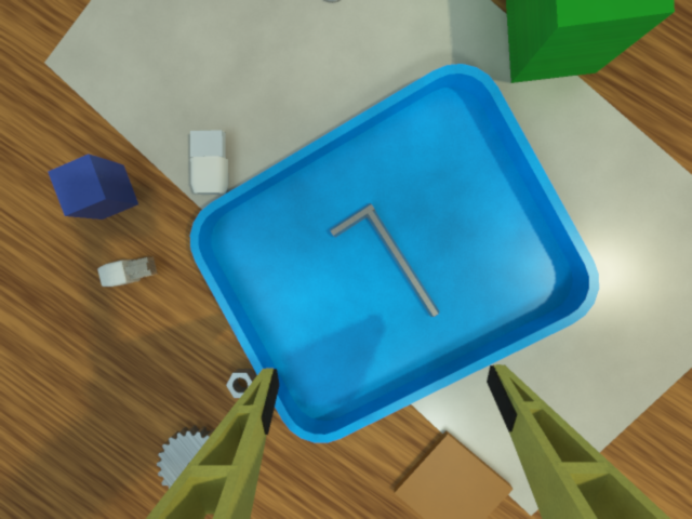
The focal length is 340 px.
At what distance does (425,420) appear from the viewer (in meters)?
0.220

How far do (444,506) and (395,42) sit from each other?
0.291m

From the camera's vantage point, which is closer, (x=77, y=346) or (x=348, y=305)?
(x=348, y=305)

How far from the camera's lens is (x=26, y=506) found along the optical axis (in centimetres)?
24.8

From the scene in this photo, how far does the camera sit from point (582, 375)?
0.210 m

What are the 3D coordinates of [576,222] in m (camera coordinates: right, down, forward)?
(0.139, -0.022, 0.206)

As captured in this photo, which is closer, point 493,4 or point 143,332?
point 493,4

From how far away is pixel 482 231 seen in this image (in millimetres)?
208

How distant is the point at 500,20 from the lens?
20.5 cm

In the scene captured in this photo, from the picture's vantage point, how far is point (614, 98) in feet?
0.662

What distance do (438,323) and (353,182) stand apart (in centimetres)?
10.3

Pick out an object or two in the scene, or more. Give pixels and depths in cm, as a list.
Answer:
- tile [452,483]: 21.5 cm
- hex key [393,251]: 20.8 cm
- nut [235,384]: 22.5 cm
- block [93,187]: 20.2 cm
- tray [349,283]: 21.7 cm
- plug [209,162]: 21.3 cm

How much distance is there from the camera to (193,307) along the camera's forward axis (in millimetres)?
230

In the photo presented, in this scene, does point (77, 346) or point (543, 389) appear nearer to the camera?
point (543, 389)

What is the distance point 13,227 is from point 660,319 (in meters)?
0.425

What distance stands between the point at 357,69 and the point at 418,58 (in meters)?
0.038

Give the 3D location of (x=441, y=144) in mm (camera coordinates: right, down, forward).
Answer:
(58, -70, 208)

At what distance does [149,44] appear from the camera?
22.4cm
